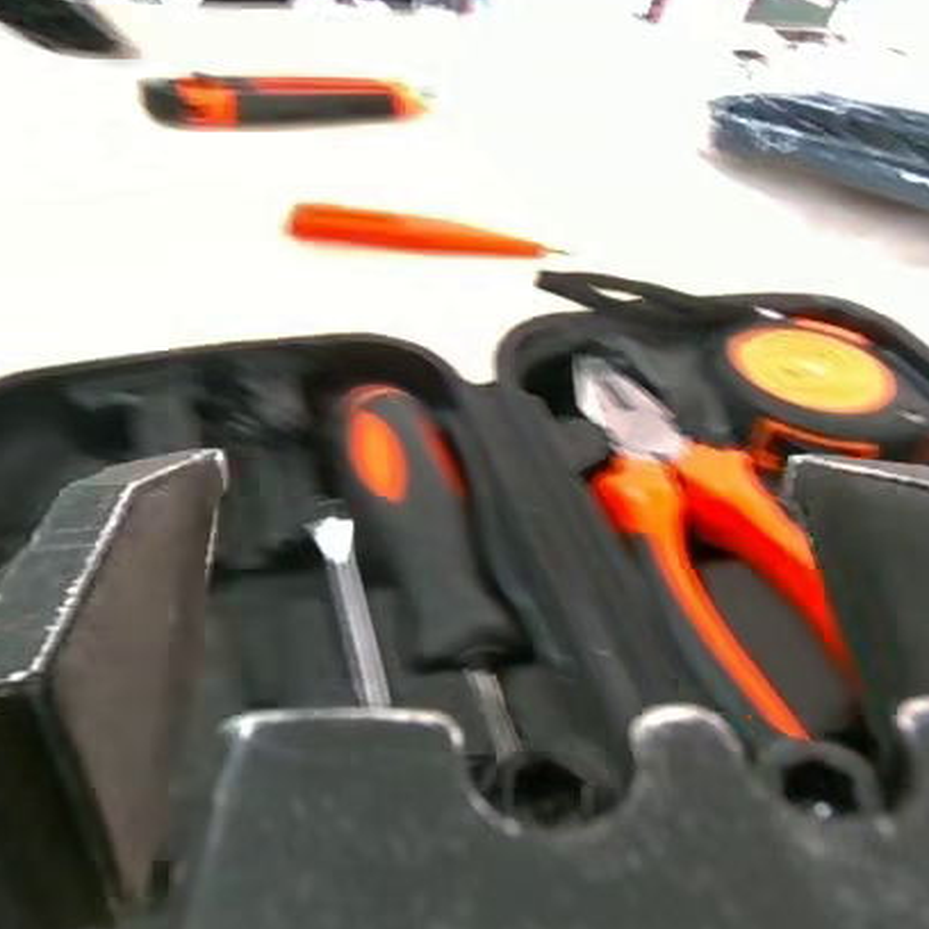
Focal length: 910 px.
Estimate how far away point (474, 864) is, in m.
0.044
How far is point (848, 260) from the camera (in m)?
0.396
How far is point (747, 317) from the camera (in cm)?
28.8
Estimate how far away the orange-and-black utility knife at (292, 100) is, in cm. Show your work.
Physical size: about 14.5 cm
Edge pixels: (144, 100), (424, 100)
Size in pixels = 424 - 144 = 280 px
Distance = focal length * physical size / size in pixels = 910 * 14.5 / 280 = 47.1 cm
